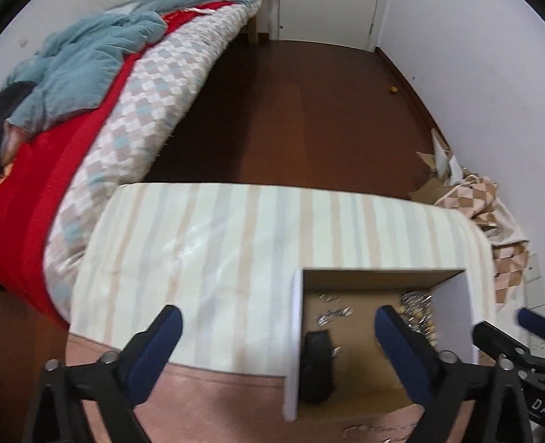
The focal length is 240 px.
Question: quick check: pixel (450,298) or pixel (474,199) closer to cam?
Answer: pixel (450,298)

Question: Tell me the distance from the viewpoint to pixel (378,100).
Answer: about 118.9 cm

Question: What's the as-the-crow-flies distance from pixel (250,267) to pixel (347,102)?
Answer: about 122.7 cm

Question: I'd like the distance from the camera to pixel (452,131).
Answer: about 87.8 cm

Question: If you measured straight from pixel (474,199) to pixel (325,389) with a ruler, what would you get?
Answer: about 66.4 cm

